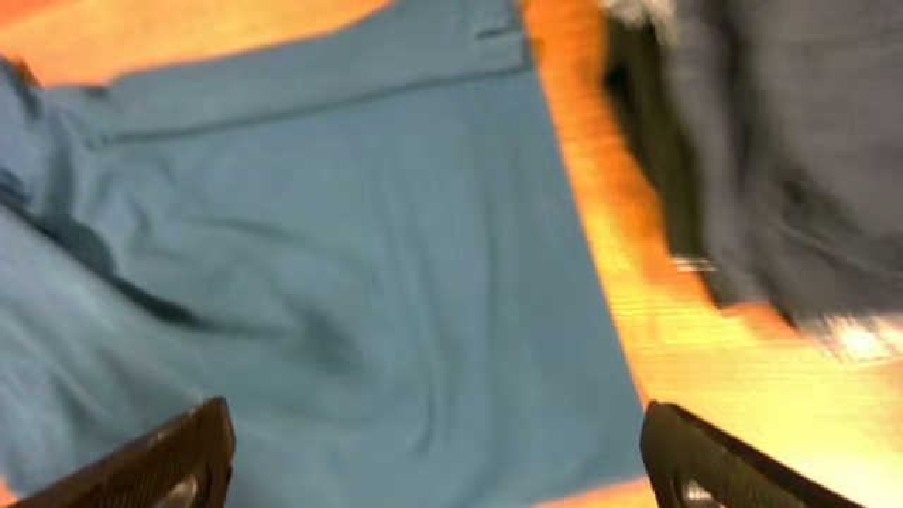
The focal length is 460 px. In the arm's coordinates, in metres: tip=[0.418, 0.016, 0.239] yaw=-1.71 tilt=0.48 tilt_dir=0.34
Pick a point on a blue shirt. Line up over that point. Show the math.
Blue shirt: pixel (325, 242)
Where the gripper would land: (527, 297)
Gap right in the picture ≈ -0.165 m
Gap up in the picture ≈ 0.040 m
Picture right, in the arm's axes = (cos(yaw), sin(yaw)) = (cos(-1.71), sin(-1.71)) = (-0.139, -0.990)
Picture up, in the arm's axes = (-sin(yaw), cos(yaw)) = (0.990, -0.139)
Move = gap right × picture right + gap up × picture up = -0.165 × (-0.139, -0.990) + 0.040 × (0.990, -0.139) = (0.063, 0.158) m
Goal = tip + move = (0.418, 0.016) + (0.063, 0.158) = (0.481, 0.174) m
Length of the move = √(0.063² + 0.158²) = 0.170 m
Lined up before moving (within 0.02 m)? 0.170 ≥ 0.02, so no
